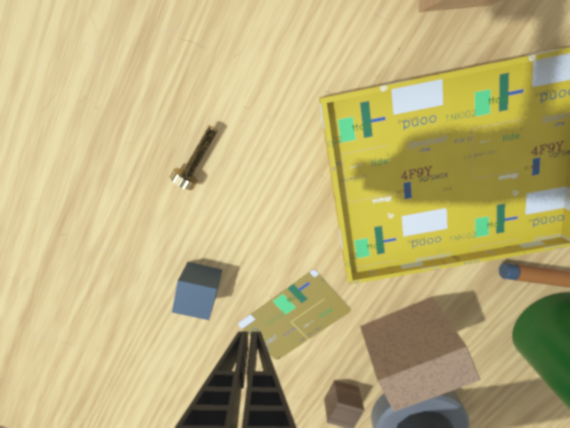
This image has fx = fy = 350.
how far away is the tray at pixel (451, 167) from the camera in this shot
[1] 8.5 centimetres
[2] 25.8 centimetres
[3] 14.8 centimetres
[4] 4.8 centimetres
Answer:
[2] 25.8 centimetres
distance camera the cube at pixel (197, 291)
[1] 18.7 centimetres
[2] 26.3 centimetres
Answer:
[2] 26.3 centimetres
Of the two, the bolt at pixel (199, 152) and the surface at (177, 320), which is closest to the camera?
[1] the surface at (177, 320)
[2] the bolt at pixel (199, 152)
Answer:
[2] the bolt at pixel (199, 152)
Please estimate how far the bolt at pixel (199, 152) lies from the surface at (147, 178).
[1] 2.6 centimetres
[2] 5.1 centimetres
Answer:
[2] 5.1 centimetres
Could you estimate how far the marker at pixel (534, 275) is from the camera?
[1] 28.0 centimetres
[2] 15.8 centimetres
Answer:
[1] 28.0 centimetres
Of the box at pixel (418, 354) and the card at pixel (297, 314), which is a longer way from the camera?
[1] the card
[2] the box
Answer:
[1] the card
